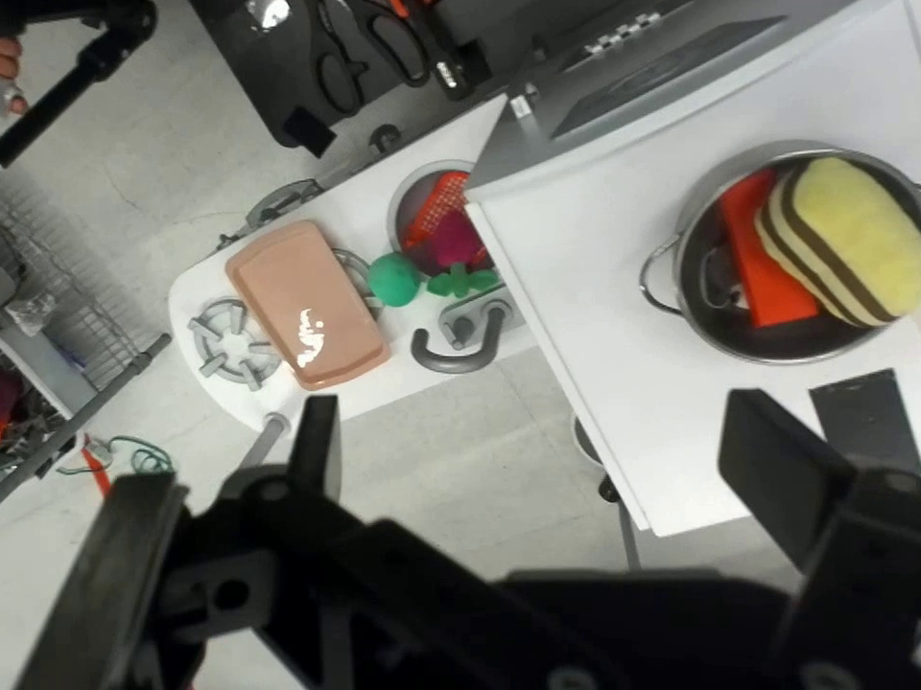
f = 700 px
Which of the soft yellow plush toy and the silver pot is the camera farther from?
That's the silver pot.
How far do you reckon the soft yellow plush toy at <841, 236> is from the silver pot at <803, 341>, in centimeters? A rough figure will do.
The distance is about 9 cm.
